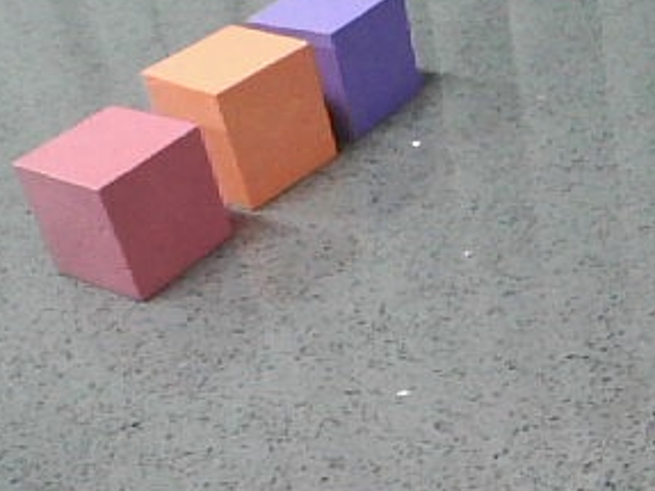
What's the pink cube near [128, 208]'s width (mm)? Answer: It's about 83 millimeters across.
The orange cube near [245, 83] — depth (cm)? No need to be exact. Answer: It's 52 centimeters away.
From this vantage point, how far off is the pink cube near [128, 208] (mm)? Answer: I'd say 480 millimeters.
